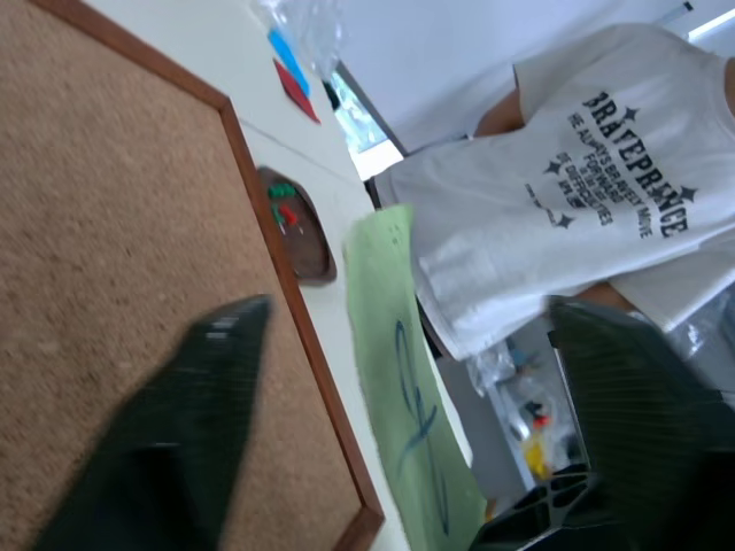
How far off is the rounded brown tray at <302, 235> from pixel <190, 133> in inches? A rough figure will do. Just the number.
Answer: 4
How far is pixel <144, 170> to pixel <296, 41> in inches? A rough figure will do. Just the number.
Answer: 15
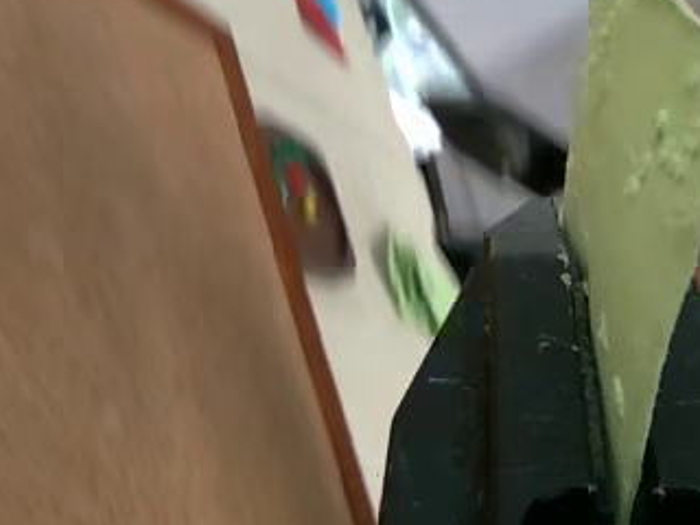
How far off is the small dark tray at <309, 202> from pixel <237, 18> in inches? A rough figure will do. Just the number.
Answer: 5
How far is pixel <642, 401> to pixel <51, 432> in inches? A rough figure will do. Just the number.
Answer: 9
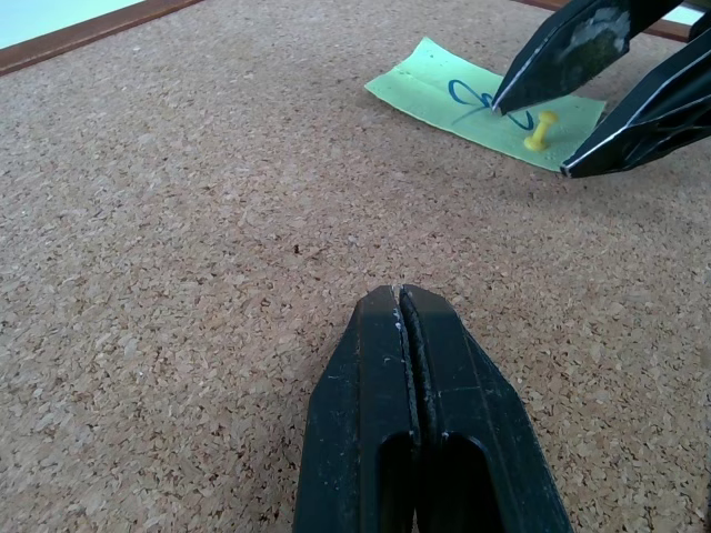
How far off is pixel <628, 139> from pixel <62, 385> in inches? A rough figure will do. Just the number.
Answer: 6
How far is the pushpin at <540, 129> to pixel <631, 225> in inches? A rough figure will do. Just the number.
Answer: 2
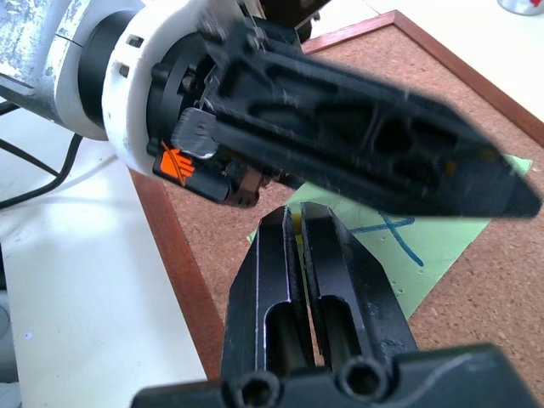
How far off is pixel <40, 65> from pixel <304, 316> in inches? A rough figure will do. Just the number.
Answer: 4
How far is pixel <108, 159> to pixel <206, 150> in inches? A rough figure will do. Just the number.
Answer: 8
